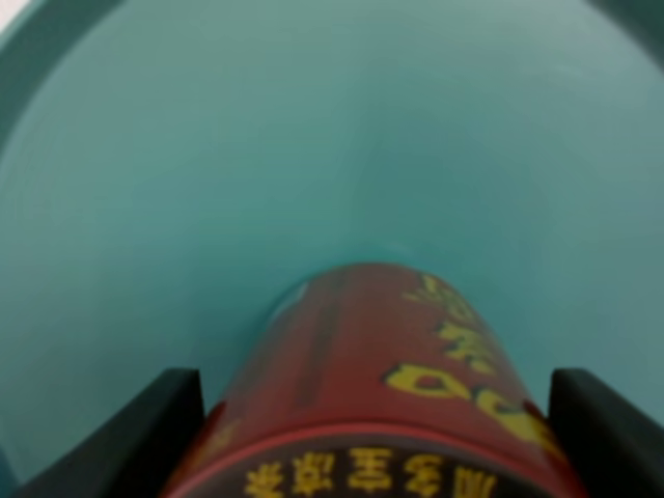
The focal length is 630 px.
[INFO] 3D distance between the point at <80, 355> and the point at <483, 178> (centimetres): 11.1
[INFO] line length the point at <33, 158> to the point at <250, 188> (centimetres): 5.2
[INFO] the point at <80, 355> depth (from camera) (centimetres): 16.3
